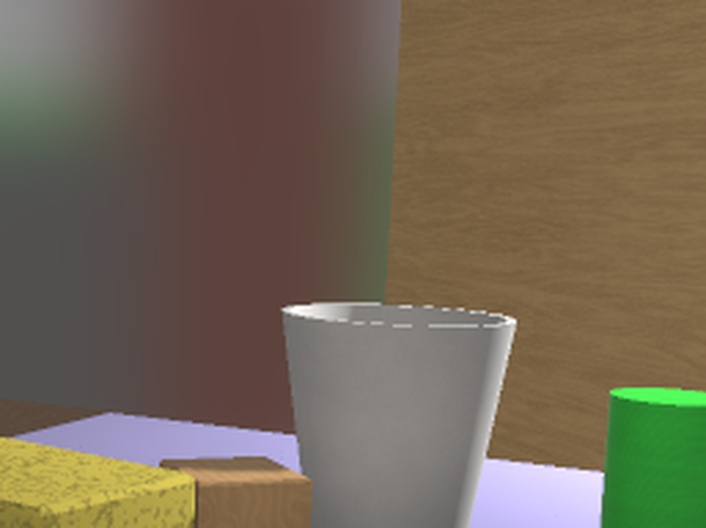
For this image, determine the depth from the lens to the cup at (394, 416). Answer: Approx. 49 centimeters
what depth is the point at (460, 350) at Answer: Approx. 49 centimeters
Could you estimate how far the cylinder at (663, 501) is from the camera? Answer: Approx. 44 centimeters
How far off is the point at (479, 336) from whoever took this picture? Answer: Approx. 49 centimeters
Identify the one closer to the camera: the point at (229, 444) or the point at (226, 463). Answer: The point at (226, 463)
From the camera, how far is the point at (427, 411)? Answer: Approx. 49 centimeters
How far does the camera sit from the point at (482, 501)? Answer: Approx. 58 centimeters
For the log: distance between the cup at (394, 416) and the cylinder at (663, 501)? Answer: Approx. 10 centimeters
